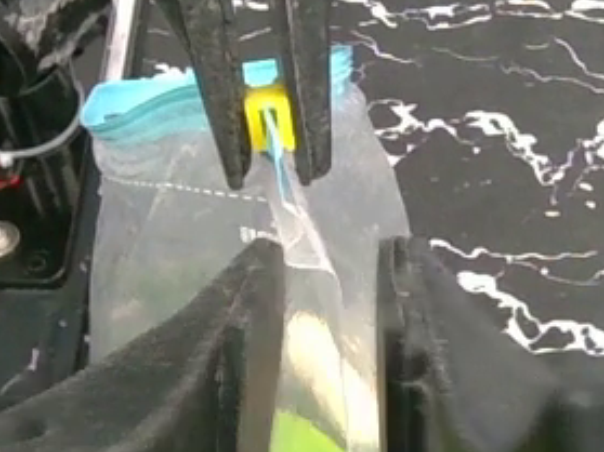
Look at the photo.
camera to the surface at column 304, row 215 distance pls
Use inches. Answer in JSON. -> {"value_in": 6.8}
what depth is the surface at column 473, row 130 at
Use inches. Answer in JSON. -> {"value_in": 21.2}
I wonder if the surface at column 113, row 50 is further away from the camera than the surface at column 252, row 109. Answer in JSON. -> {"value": true}
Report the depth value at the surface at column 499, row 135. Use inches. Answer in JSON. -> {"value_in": 21.1}
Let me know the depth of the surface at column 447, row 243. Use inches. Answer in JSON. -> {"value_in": 19.7}
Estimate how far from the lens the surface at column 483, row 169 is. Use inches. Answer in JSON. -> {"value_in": 20.6}
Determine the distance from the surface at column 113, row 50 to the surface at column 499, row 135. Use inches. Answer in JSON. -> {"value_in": 9.1}
